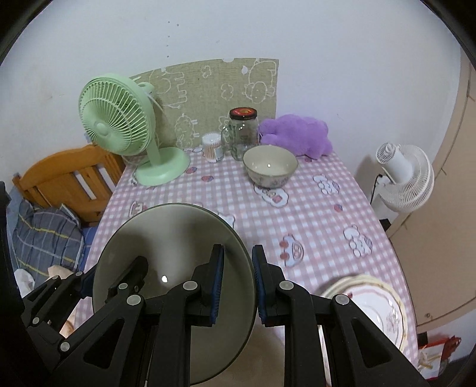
Q: If x-coordinates increased from the right edge toward the left edge, would the green fan have a lower x-coordinate than the purple plush?
A. yes B. no
A: B. no
Q: In a pixel editor, which arrow, right or left, would you hold to drag a marker placed on the purple plush over to the green fan?
A. right B. left
A: B. left
